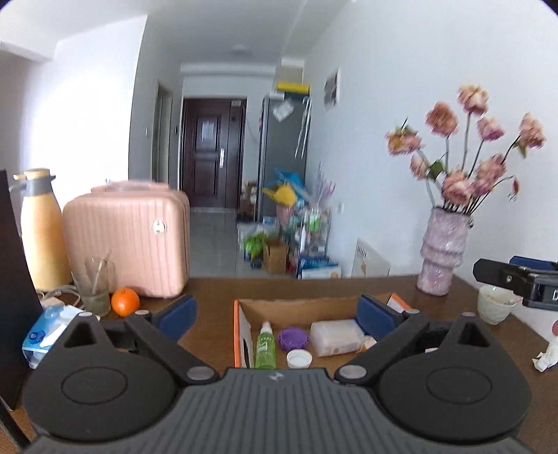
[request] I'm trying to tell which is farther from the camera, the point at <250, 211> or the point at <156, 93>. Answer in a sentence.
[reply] For the point at <250, 211> versus the point at <156, 93>, the deeper object is the point at <250, 211>.
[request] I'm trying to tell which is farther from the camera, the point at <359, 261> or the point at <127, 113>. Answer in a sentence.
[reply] For the point at <359, 261> versus the point at <127, 113>, the deeper object is the point at <127, 113>.
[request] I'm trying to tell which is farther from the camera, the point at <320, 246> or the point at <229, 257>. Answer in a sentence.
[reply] For the point at <320, 246> versus the point at <229, 257>, the deeper object is the point at <229, 257>.
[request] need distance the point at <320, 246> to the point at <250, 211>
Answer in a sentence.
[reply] As the crow flies, the point at <320, 246> to the point at <250, 211> is 2.1 m.
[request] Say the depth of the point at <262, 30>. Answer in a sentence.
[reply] The camera sees the point at <262, 30> at a depth of 2.5 m.
